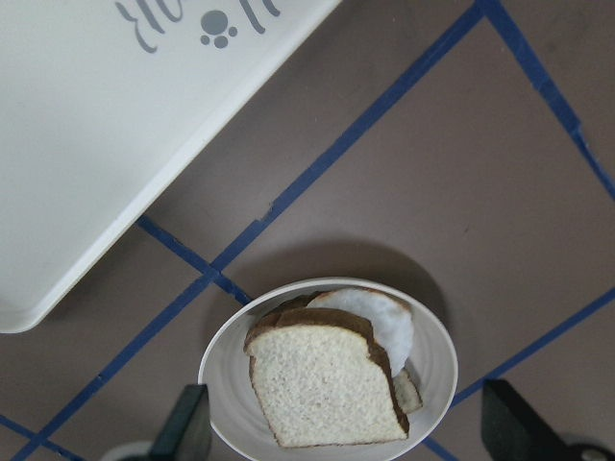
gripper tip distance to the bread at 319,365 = 14.9 cm.
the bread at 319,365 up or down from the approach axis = Down.
